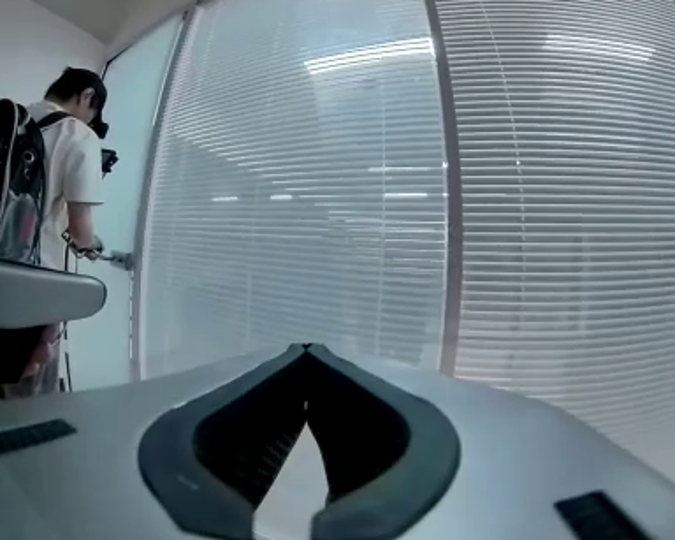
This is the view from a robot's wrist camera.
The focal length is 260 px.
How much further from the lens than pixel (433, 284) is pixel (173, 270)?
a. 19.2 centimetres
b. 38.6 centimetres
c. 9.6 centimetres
a
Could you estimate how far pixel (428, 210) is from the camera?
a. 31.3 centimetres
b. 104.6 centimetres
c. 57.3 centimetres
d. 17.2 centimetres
c
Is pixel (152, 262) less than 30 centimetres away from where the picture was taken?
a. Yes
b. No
b
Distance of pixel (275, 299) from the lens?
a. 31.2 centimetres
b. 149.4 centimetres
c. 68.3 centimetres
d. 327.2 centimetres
c
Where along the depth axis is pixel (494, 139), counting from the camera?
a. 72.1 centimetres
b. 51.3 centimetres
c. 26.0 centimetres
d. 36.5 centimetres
b
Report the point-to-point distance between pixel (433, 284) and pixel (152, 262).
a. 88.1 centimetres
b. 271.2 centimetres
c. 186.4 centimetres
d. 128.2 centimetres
a
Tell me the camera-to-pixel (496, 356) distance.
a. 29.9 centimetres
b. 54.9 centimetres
b
